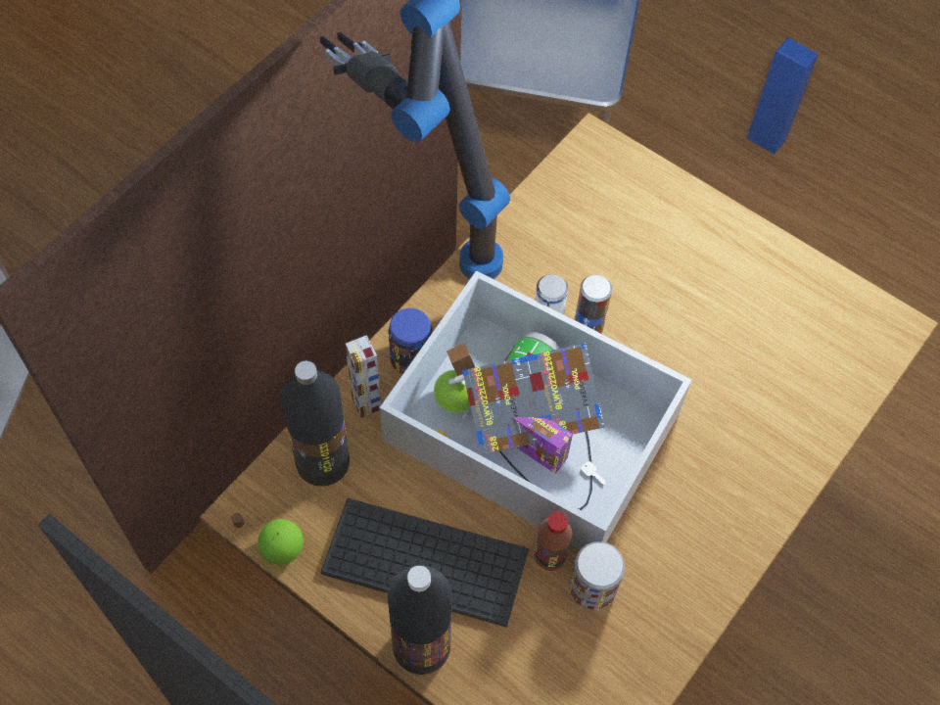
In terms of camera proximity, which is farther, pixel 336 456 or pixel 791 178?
pixel 791 178

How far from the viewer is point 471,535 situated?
1.983 metres

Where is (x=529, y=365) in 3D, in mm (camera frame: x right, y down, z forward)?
(94, 21, 1993)

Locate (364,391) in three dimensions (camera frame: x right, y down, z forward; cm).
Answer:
(-17.0, 6.2, 202.2)

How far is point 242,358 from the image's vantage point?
2561mm

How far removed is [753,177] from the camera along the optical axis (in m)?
3.383

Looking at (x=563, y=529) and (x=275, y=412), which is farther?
(x=275, y=412)

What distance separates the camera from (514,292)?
2.084 meters

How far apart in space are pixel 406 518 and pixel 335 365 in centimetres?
104.5

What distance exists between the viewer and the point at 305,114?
2215mm

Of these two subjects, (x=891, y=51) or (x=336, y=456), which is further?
(x=891, y=51)

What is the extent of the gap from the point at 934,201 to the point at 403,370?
188.5 centimetres

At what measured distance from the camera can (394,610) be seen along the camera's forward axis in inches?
66.50

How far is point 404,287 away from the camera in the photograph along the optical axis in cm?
306.9

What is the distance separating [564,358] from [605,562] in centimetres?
33.2

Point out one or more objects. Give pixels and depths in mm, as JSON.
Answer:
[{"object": "jar", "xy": [407, 337], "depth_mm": 2044}, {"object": "bottle", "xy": [315, 425], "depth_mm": 1842}]

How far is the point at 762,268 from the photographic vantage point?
2262mm

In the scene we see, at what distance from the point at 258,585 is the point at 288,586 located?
0.874 metres
